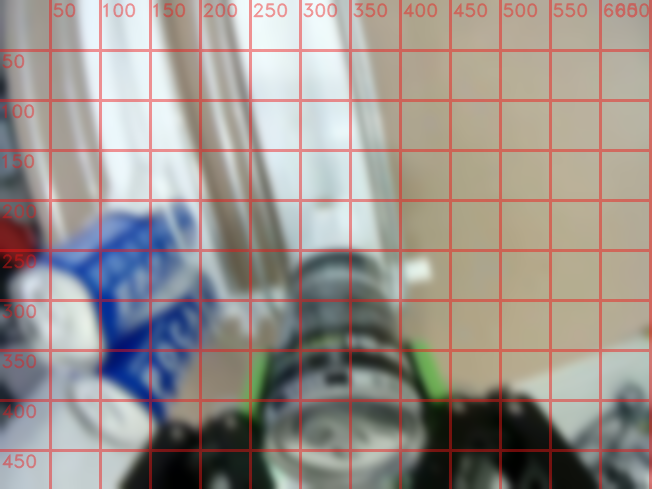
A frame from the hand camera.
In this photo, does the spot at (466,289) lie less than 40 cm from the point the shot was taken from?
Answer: yes
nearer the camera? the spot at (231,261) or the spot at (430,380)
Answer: the spot at (430,380)
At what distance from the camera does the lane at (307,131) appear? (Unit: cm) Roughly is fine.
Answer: 23 cm
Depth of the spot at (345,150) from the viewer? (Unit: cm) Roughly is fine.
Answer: 23 cm
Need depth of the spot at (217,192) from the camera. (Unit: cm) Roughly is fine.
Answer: 25 cm
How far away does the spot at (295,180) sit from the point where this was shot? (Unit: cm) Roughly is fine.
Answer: 24 cm
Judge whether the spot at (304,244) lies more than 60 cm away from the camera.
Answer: no
